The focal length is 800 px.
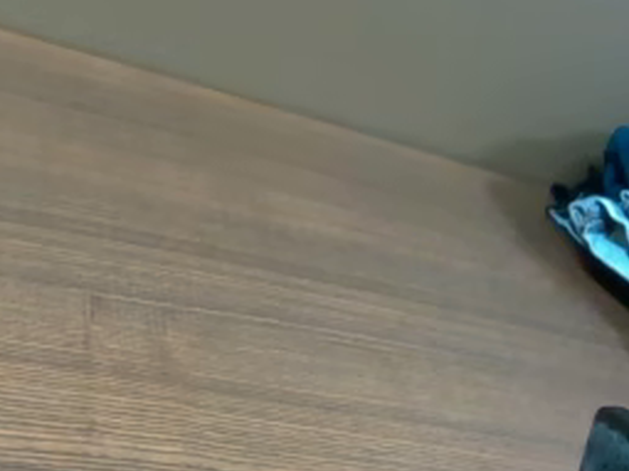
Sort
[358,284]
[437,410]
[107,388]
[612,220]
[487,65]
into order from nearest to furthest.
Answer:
1. [107,388]
2. [437,410]
3. [358,284]
4. [612,220]
5. [487,65]

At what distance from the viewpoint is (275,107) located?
0.663m

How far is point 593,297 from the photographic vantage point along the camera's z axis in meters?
0.638

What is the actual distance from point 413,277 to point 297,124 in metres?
0.183

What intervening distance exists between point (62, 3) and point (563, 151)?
0.478 m

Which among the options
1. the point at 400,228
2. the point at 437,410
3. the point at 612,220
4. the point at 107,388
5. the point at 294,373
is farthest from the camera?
the point at 612,220

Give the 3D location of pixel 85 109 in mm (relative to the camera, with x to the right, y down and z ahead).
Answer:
(-155, -85, 521)

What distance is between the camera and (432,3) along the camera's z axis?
643 mm

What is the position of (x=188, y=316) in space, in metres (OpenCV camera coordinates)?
(-0.064, 0.040, 0.400)

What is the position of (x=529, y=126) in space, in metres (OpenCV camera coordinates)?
(0.191, -0.100, 0.751)

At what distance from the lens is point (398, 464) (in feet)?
1.272

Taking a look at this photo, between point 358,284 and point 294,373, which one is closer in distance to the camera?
point 294,373

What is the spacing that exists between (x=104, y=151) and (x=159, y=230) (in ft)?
0.256

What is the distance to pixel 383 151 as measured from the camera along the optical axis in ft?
2.266

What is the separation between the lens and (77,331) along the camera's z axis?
0.355m

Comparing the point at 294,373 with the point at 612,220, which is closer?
the point at 294,373

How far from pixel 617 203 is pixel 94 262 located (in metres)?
0.448

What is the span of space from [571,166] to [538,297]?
24.1cm

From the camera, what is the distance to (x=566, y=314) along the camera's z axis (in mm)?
595

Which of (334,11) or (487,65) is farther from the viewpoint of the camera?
(487,65)

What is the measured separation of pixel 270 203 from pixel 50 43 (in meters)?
0.215

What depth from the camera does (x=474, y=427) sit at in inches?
17.26

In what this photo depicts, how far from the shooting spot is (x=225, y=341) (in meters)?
0.400
